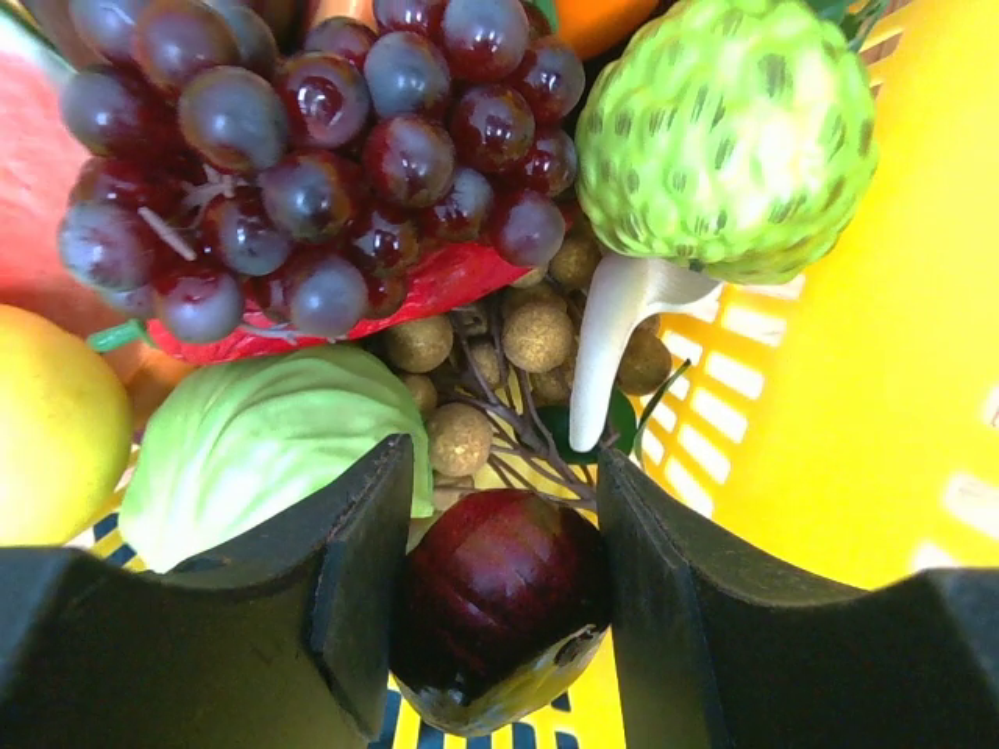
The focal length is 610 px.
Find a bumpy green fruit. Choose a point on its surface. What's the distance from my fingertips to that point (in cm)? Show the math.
Where the fingertips would meet: pixel (506, 456), depth ≈ 14.9 cm
Bumpy green fruit: pixel (726, 147), depth ≈ 13.6 cm
Forward = object depth - fingertip depth = 13.6 - 14.9 = -1.3 cm
Right of the fingertips ≈ 5.0 cm
Down from the fingertips ≈ -7.1 cm
Distance = sqrt(forward^2 + right^2 + down^2) = sqrt((-1.3)^2 + 5.0^2 + (-7.1)^2) = 8.8 cm
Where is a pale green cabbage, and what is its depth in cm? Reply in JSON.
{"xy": [252, 436], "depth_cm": 16.4}
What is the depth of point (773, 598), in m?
0.059
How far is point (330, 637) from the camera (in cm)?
7.9
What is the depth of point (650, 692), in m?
0.090
